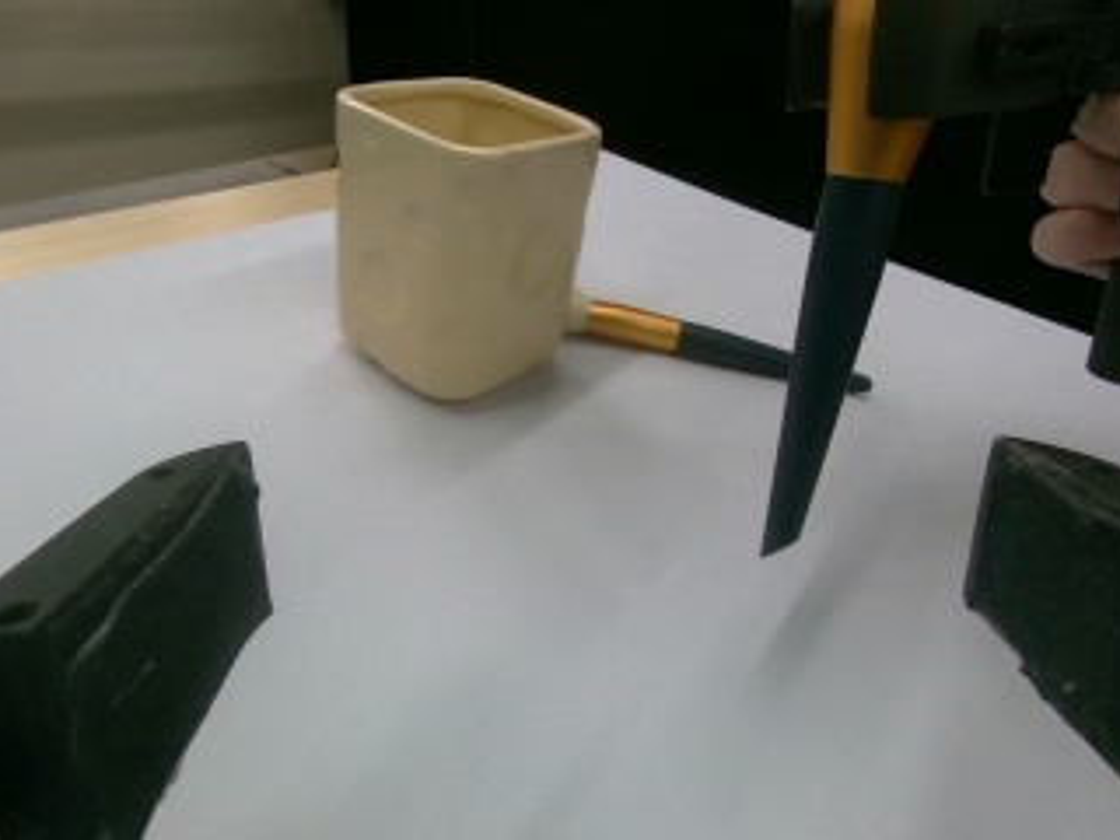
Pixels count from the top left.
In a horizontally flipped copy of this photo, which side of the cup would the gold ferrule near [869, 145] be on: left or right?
left
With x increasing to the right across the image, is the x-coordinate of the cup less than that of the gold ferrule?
yes
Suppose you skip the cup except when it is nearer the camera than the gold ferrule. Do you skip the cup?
yes
